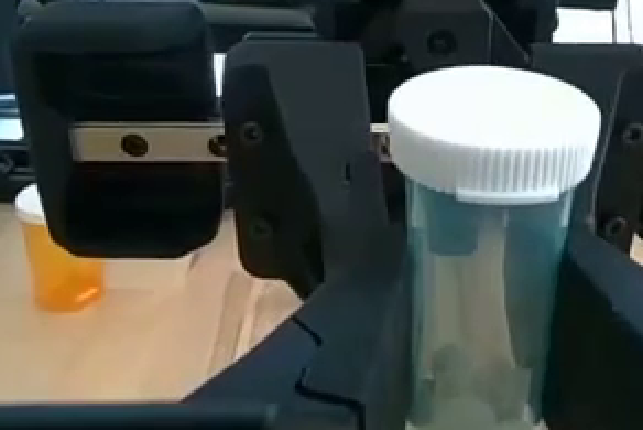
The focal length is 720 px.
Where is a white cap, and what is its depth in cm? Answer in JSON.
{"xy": [496, 126], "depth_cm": 8.9}
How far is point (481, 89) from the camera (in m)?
0.099
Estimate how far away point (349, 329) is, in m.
0.071
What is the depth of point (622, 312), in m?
0.075
